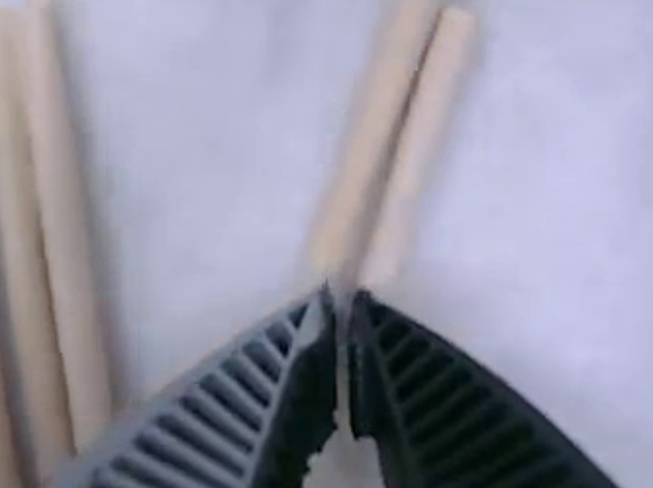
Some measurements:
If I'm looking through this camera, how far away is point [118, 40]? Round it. roughly 0.12 m
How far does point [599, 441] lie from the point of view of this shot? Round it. roughly 0.14 m
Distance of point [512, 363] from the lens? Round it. roughly 0.14 m
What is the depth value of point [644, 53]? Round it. roughly 0.11 m
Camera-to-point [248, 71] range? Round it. roughly 0.12 m
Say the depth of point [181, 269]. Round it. roughly 0.14 m
